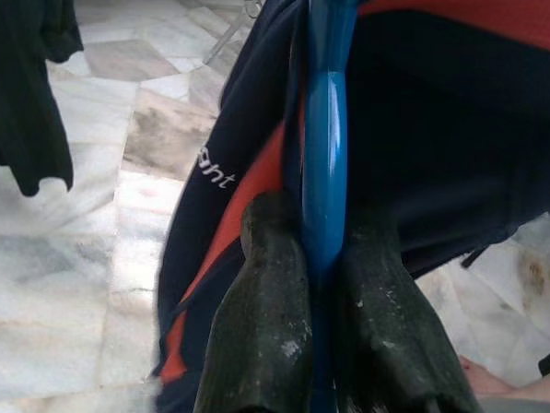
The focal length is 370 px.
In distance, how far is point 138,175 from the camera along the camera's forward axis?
3.422 feet

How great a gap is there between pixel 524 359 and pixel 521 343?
4.1 cm

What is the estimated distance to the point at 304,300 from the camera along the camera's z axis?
0.062 m

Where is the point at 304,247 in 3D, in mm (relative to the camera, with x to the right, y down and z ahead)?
(6, 8, 75)

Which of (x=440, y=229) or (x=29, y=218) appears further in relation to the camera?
(x=29, y=218)

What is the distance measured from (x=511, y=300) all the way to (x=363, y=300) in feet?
4.104

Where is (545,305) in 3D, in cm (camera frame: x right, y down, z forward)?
(82.1, 30.0, 109.0)

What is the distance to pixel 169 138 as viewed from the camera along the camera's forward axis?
115.4cm

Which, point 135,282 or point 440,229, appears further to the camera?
point 135,282

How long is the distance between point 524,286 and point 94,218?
1.258 metres

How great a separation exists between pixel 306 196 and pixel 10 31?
65.0 cm

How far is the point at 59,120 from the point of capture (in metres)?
0.699

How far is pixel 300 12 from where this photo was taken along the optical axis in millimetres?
89

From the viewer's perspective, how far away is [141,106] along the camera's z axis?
1.219 metres

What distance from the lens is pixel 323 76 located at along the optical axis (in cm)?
7.4

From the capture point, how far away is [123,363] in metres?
0.763

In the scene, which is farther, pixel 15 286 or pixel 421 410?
pixel 15 286
